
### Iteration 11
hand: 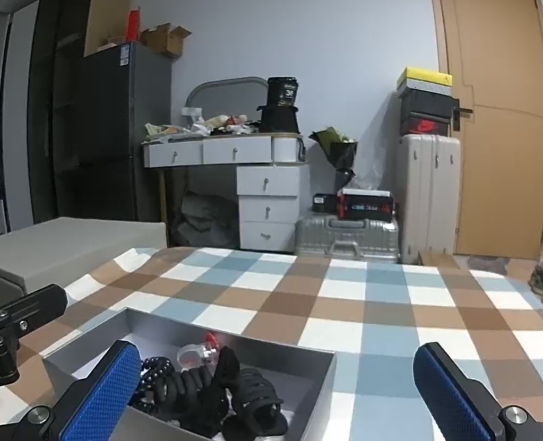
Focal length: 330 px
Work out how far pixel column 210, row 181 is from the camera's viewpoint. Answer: 2235 mm
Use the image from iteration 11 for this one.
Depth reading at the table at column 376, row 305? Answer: 392 mm
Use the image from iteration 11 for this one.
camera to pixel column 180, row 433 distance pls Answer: 127 mm

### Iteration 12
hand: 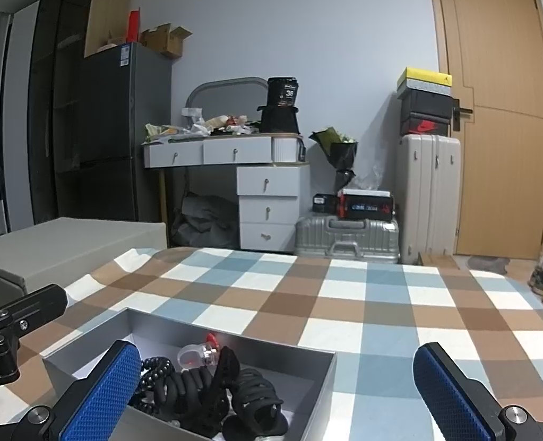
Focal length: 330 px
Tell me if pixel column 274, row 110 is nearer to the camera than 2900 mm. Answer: Yes
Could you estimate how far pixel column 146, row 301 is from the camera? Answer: 409 mm
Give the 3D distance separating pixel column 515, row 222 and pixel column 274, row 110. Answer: 1748 mm
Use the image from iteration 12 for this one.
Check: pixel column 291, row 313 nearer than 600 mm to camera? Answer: Yes
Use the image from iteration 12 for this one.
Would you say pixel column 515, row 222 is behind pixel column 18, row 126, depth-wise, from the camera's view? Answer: No
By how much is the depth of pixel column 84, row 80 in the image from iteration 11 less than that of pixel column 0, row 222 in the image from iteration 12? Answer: 504 mm
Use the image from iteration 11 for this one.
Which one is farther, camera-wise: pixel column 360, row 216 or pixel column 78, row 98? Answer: Pixel column 78, row 98
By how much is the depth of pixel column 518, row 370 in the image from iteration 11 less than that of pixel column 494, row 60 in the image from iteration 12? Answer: 1394 mm
